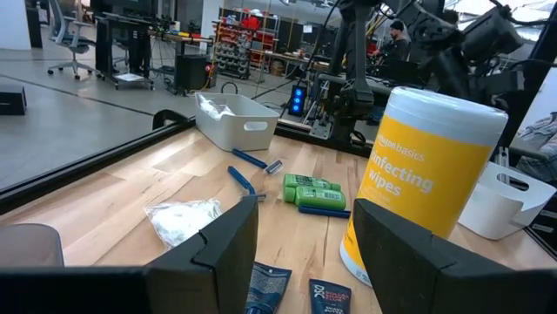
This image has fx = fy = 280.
With a dark bar growing down from the image's top, would the green bottle seen at (x=312, y=196) stay uncovered longer than the dark blue tube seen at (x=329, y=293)? -> no
Does the dark blue tube fail to be farther from the lens than the green bottle seen at (x=312, y=196)? -> yes
If the camera may only move in a straight line, which of the dark blue tube or the green bottle seen at (x=312, y=196) is the longer trip to bump? -> the green bottle
